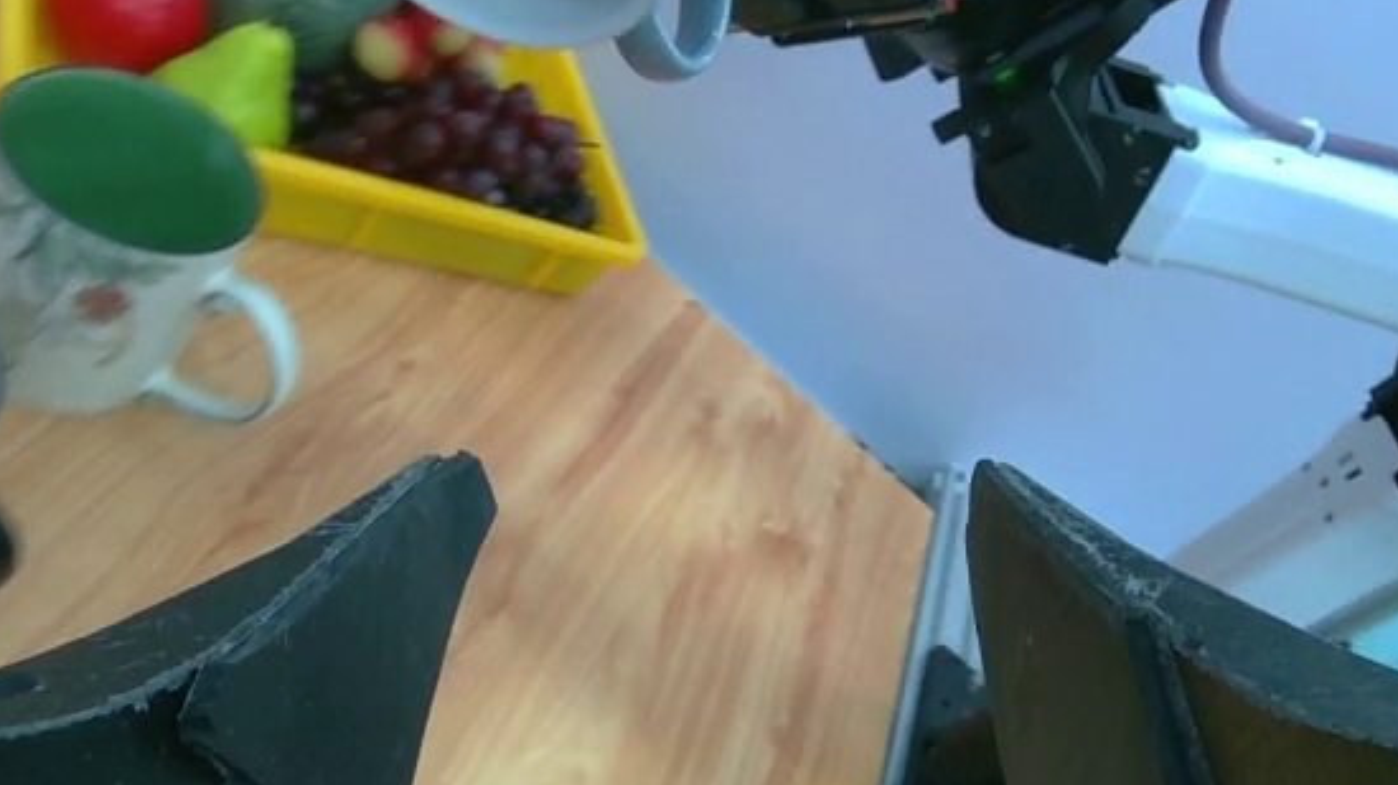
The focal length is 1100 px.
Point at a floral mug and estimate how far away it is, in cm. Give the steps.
Pixel: (113, 201)
Opposite edges: (113, 407), (134, 77)
Apparent size = √((134 − 113)² + (407 − 77)²) = 331 px
Real size ≈ 14.1 cm
Distance = focal length × real size ÷ apparent size = 1100 × 14.1 ÷ 331 = 46.9 cm
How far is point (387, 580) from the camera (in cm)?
11.5
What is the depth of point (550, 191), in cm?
69.9
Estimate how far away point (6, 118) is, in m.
0.415
